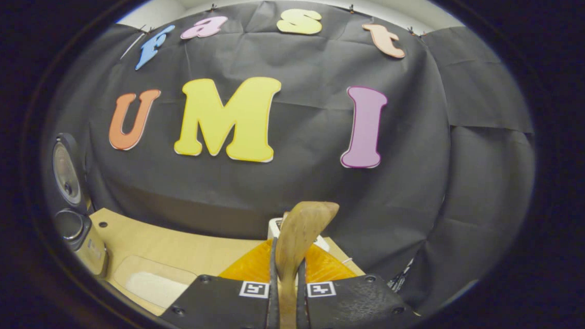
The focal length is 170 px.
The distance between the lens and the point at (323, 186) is 0.532 m.
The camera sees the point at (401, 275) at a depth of 0.532 m.
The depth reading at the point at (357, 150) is 0.511 m.
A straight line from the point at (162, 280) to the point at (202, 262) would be 0.167 m long.
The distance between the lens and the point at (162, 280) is 0.238 m.
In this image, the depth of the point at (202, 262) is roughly 0.389 m.
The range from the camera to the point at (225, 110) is 0.487 m.
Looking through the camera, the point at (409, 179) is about 0.542 m away.
